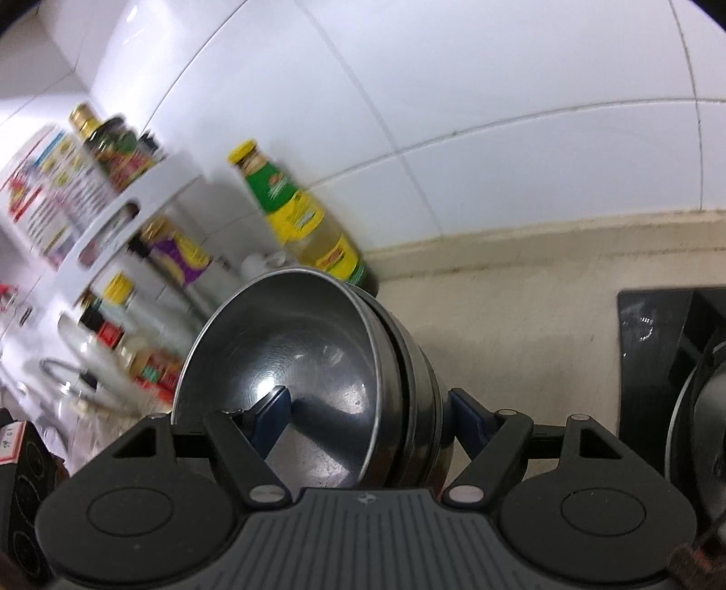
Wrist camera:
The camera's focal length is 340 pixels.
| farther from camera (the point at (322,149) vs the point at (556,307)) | The point at (322,149). |
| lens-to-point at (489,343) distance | 12.8 inches. |
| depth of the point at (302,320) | 6.0 inches. |
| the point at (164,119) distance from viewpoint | 15.6 inches. |
